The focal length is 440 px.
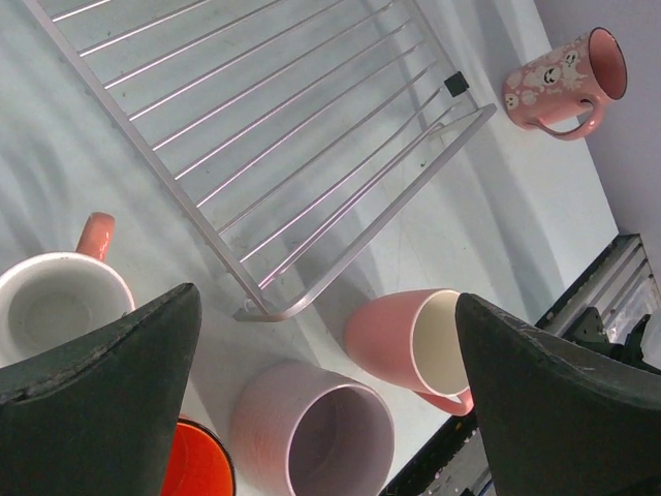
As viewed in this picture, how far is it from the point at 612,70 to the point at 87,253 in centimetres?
59.6

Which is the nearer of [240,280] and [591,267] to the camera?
[240,280]

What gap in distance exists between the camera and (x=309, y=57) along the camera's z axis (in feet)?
1.404

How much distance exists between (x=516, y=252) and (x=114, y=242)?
46.7 cm

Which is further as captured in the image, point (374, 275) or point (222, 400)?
point (374, 275)

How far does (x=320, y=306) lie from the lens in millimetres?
401

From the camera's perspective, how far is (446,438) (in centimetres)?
47.0

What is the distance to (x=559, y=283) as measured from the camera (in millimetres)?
613

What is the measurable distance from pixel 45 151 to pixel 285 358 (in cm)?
23.5

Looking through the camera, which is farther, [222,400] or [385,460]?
[222,400]

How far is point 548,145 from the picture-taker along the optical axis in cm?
63.8

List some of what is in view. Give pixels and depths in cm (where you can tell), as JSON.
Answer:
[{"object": "small pink-handled cup", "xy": [45, 305], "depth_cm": 28.1}, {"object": "mauve cup", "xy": [314, 434], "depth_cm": 37.6}, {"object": "pink cup", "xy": [412, 341]}]

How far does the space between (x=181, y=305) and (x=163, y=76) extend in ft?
0.912

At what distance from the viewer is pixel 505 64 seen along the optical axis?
0.605 meters

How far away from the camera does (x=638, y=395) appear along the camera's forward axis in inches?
2.59

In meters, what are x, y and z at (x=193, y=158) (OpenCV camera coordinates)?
(-0.109, -0.071, 0.353)

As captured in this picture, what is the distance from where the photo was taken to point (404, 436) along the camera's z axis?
17.07 inches

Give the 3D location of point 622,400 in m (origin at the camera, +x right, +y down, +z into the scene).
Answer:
(0.043, 0.022, 0.064)
